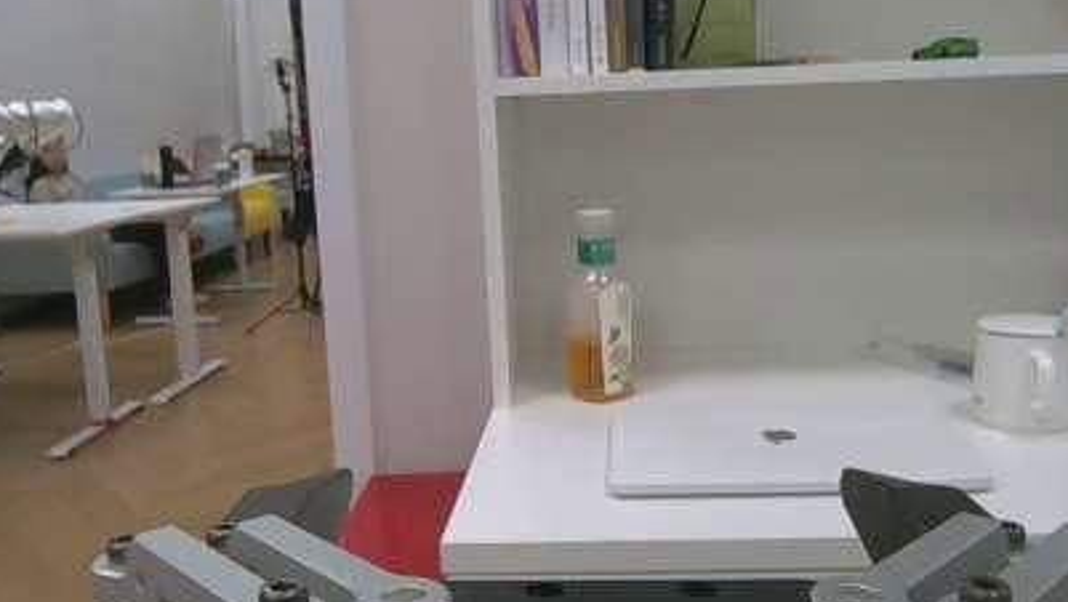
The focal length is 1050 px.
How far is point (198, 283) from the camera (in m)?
6.401
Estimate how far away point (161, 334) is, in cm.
510.0
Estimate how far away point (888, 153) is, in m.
1.286
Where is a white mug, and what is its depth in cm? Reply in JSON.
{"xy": [1021, 374], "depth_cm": 95.6}
